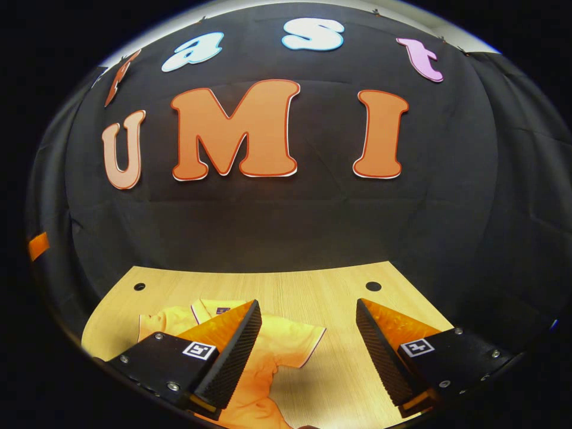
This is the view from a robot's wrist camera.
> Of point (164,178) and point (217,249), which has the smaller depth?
Of point (164,178) and point (217,249), the lower depth value goes to point (164,178).
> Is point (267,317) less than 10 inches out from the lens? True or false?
false
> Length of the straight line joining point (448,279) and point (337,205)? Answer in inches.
The 3D distance between point (448,279) and point (337,205) comes to 26 inches.
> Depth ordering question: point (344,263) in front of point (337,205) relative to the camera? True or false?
false
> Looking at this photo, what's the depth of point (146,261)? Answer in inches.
Point (146,261) is at a depth of 24 inches.
